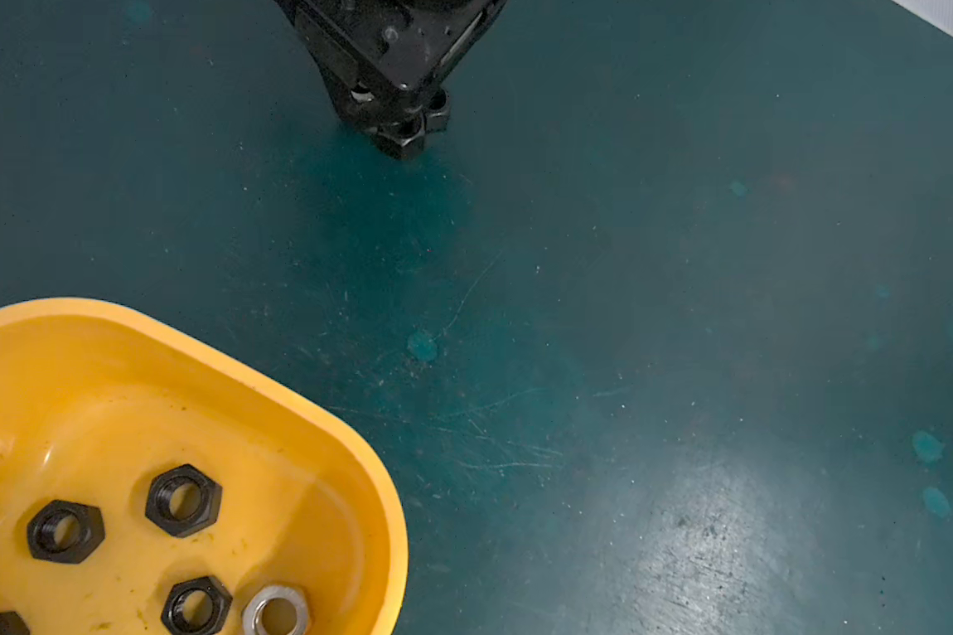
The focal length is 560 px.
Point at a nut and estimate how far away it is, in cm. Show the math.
Pixel: (184, 494)
Edges: (152, 480), (214, 523)
Apparent span = √((214 - 152)² + (523 - 480)²) = 75 px
Physical span ≈ 2.8 cm
Depth = focal length × physical span / apparent span = 560 × 2.8 / 75 = 20.9 cm
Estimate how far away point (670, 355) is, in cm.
28.8
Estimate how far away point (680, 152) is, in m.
0.32
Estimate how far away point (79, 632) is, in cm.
20.8
